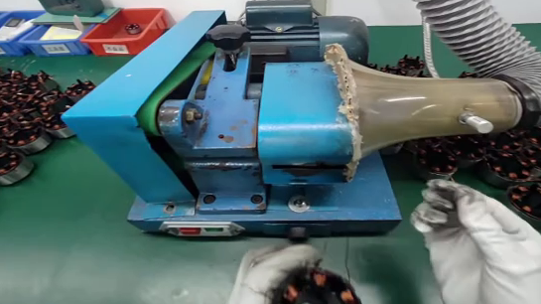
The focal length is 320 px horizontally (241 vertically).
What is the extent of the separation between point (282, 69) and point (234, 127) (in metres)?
0.098

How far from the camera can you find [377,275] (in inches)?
18.93

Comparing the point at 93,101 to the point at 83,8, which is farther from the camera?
the point at 83,8

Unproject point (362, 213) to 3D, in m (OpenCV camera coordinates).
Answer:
(0.091, 0.076, 0.350)

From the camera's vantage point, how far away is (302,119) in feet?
0.820

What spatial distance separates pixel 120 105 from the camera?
0.717ft

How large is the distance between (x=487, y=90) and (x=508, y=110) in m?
0.029

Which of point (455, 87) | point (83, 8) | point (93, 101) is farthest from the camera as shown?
point (83, 8)

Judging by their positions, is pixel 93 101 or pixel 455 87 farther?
pixel 455 87

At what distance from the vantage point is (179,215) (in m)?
0.360

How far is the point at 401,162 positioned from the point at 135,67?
1.248ft

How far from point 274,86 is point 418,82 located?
137 millimetres

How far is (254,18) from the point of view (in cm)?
39.4

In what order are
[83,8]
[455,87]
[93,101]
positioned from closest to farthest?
[93,101], [455,87], [83,8]

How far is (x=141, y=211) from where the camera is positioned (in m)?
0.364

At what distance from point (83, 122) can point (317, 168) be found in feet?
0.620

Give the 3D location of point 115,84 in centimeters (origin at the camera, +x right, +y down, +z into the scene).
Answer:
(-12.3, -6.9, 24.2)

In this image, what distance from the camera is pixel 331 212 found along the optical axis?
1.162ft

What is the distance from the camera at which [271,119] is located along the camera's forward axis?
25.2 cm

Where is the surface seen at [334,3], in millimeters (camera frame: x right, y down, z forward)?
(155, -459, 658)

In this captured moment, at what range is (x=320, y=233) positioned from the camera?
0.373 m

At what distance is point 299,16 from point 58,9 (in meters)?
0.671
